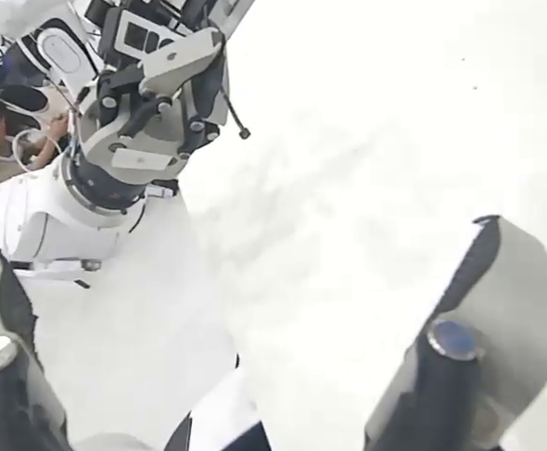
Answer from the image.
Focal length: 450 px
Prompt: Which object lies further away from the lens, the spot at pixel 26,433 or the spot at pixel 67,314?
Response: The spot at pixel 67,314 is deeper.

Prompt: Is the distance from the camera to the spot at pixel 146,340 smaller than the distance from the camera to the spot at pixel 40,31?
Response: No

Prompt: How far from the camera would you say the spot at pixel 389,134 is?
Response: Approximately 33.1 centimeters.

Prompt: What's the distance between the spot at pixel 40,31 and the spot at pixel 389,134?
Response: Around 166.4 centimeters, point to point.

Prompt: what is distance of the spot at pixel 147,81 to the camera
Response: I'd say 26.3 centimeters.

